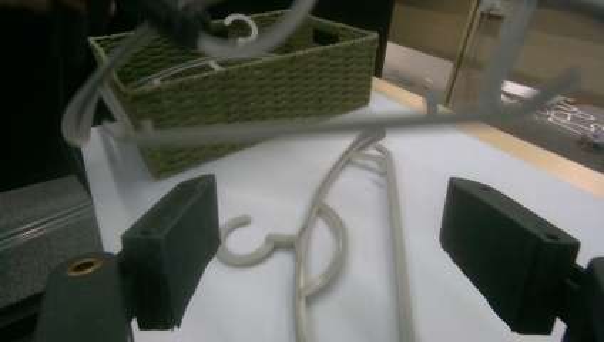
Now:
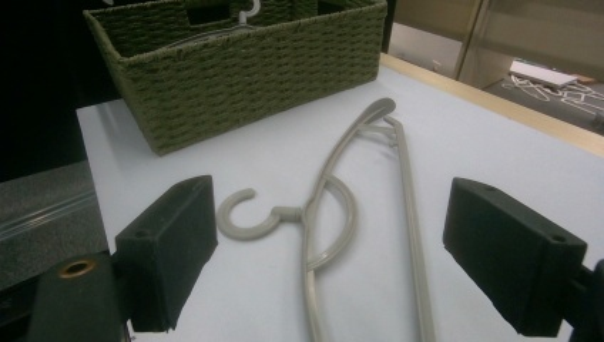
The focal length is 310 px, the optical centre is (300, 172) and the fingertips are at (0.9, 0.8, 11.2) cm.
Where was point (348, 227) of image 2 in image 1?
[338, 254]
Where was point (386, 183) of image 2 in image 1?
[376, 210]
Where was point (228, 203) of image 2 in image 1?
[225, 229]
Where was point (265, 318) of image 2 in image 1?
out of view
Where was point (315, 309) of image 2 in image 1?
[306, 337]
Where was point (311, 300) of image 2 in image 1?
[302, 328]
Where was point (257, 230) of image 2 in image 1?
[252, 256]
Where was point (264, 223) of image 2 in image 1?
[258, 249]
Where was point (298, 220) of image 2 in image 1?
[291, 247]
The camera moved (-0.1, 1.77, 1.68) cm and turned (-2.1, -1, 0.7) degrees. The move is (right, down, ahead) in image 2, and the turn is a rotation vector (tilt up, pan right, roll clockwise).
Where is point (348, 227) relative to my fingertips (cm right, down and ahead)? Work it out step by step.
Match in image 1: (338, 254)
Lens distortion: small
Corrected for the turn = (338, 254) rotated by (2.1, 1, -0.7) degrees = (344, 242)
Disparity in y = 242 - 227 = 15 px
Pixels from centre = 242 - 172 = 70 px
Depth = (focal length * move down - pixels from centre * move ahead) / disparity = (310 * 1.77 - 70 * 1.68) / 15 = (548.7 - 117.6) / 15 = 431.1 / 15 = 28.7 cm
Right of the camera = (x - centre x) * depth / focal length = (348 - 300) * 28.7 / 310 = 4.4 cm
Down from the camera = (y - centre y) * depth / focal length = (227 - 172) * 28.7 / 310 = 5.1 cm
Offset = (right, down, depth) - fingertips = (4.4, 5.1, 28.7) - (0.9, 0.8, 11.2) = (3.5, 4.3, 17.5) cm
Would the fingertips close on that exact spot? no
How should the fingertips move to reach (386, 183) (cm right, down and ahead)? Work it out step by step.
Match in image 1: (376, 210)
Lens distortion: small
Corrected for the turn = (376, 210) rotated by (2.1, 1, -0.7) degrees = (382, 198)
Disparity in y = 198 - 183 = 15 px
Pixels from centre = 198 - 172 = 26 px
Depth = (focal length * move down - pixels from centre * move ahead) / disparity = (310 * 1.77 - 26 * 1.68) / 15 = (548.7 - 43.68) / 15 = 505.02 / 15 = 33.7 cm
Right of the camera = (x - centre x) * depth / focal length = (386 - 300) * 33.7 / 310 = 9.3 cm
Down from the camera = (y - centre y) * depth / focal length = (183 - 172) * 33.7 / 310 = 1.2 cm
Offset = (right, down, depth) - fingertips = (9.3, 1.2, 33.7) - (0.9, 0.8, 11.2) = (8.4, 0.4, 22.5) cm
Would the fingertips close on that exact spot? no
